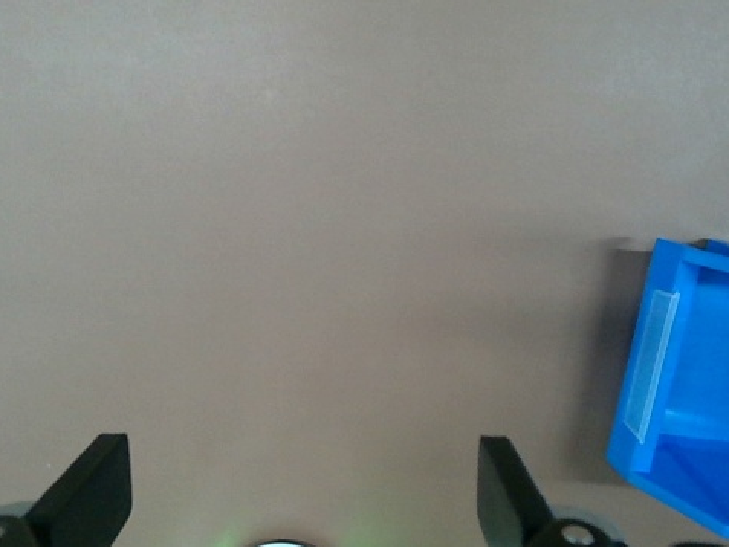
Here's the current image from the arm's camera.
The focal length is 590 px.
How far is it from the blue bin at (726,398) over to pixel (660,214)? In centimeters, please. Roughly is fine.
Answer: 21 centimetres
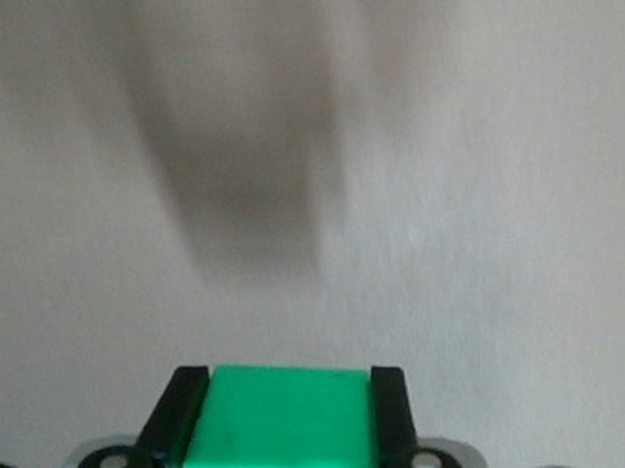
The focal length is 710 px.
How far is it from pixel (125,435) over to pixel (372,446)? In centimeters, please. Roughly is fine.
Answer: 12 centimetres
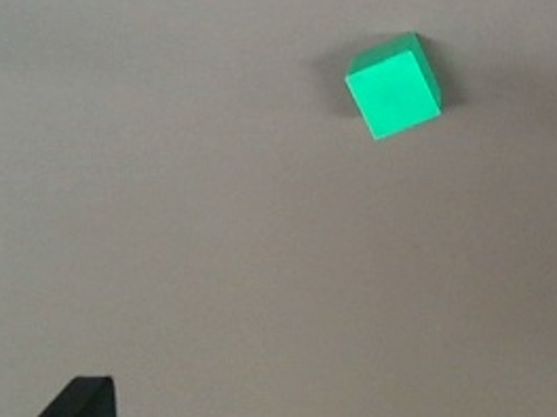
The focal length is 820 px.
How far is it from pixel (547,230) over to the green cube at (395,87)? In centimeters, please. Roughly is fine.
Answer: 12 centimetres
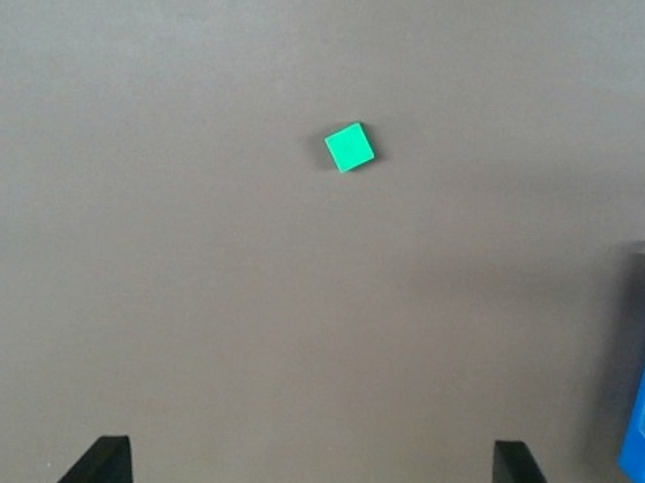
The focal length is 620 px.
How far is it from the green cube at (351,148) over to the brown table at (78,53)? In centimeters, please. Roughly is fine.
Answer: 28 centimetres
